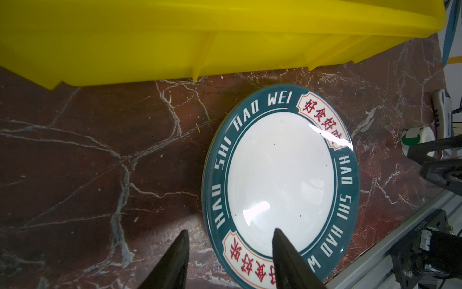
**If the tape roll gets towed away from the middle of the image, which side goes first, right or left?
1: left
2: right**
2

**Would shifting the gripper to the right, as the camera sees it, shrink its sideways misalignment with the tape roll?
1: yes
2: no**
1

